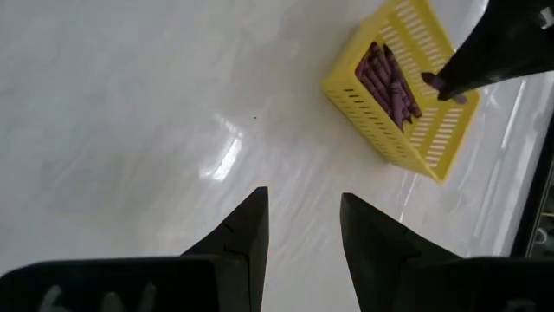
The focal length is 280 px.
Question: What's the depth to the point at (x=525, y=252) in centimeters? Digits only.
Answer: 47.4

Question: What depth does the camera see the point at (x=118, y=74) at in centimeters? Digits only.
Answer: 17.8

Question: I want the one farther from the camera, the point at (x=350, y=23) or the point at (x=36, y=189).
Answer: point at (x=350, y=23)

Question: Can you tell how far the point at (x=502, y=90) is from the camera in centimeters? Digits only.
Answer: 43.9

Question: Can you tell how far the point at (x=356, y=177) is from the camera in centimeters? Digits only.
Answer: 29.1

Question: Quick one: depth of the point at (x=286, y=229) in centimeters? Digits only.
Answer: 24.5

